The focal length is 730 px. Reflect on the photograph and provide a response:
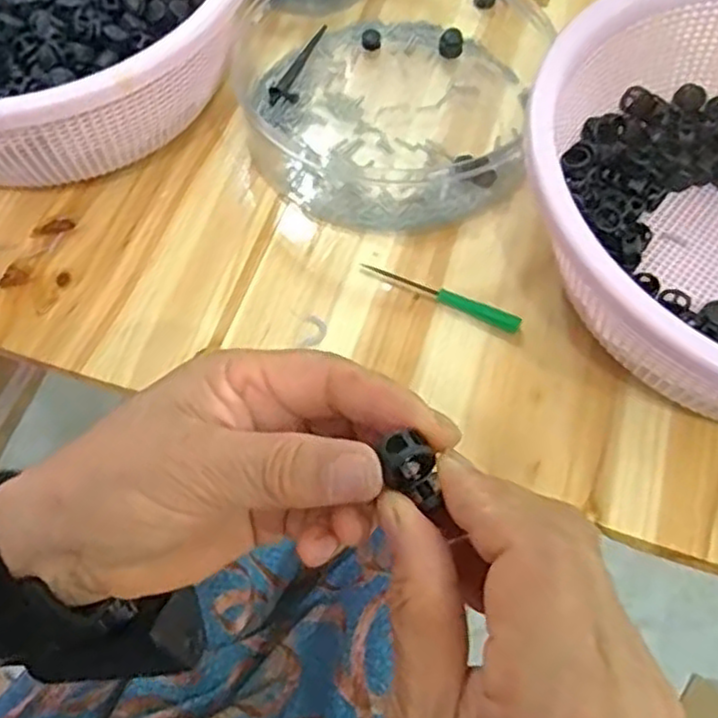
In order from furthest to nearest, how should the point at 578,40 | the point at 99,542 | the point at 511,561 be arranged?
the point at 578,40 > the point at 99,542 > the point at 511,561

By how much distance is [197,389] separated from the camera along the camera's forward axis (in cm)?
23.5

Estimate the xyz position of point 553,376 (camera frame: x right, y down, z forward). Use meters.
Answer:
(0.107, 0.010, 0.398)

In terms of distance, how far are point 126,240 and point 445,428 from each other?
300mm

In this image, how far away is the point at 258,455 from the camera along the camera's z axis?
21.7cm

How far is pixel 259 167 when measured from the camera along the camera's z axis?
18.52 inches

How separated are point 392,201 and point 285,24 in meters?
0.19

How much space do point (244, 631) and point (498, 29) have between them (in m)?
0.52

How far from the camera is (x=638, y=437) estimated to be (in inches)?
15.09

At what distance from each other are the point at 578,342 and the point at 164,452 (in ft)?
0.87

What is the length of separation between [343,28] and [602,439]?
0.35m

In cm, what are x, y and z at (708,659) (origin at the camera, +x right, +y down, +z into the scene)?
(51.5, 44.3, 107.0)

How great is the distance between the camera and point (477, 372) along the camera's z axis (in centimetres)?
39.9

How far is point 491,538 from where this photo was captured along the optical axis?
0.18 metres

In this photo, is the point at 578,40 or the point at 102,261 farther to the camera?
the point at 102,261

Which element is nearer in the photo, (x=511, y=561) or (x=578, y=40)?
(x=511, y=561)

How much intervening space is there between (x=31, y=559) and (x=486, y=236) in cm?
30.8

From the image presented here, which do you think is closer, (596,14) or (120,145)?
(596,14)

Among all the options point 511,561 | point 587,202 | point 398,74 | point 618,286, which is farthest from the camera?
point 398,74

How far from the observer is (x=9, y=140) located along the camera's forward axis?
1.265 feet

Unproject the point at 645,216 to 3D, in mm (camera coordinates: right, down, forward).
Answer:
(174, -86, 441)

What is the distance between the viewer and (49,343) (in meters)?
0.41

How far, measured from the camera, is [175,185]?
1.526 ft
